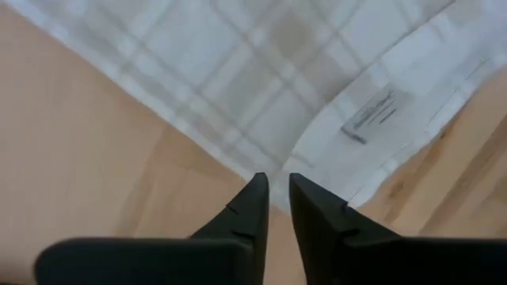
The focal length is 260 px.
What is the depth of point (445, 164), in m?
0.212
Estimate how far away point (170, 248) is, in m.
0.035
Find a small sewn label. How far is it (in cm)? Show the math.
Pixel: (384, 105)
Endpoints: (351, 137), (400, 90)
Apparent size = sqrt((400 - 351)**2 + (137 - 90)**2) = 68 px
True size ~ 4.5 cm
Distance from the camera = focal length * true size / apparent size = 260 * 4.5 / 68 = 17.2 cm
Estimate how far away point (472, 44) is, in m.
0.173
